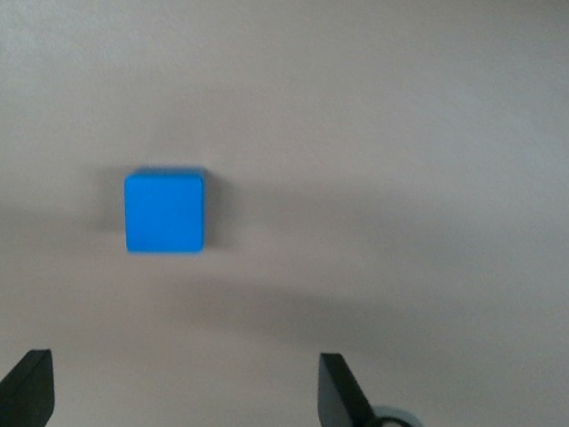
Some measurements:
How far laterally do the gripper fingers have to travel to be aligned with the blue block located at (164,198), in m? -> Around 0.023 meters to the left.
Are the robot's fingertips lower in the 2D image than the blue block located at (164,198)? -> Yes.
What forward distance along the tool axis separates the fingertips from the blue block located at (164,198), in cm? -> 12.5 centimeters along the approach axis.
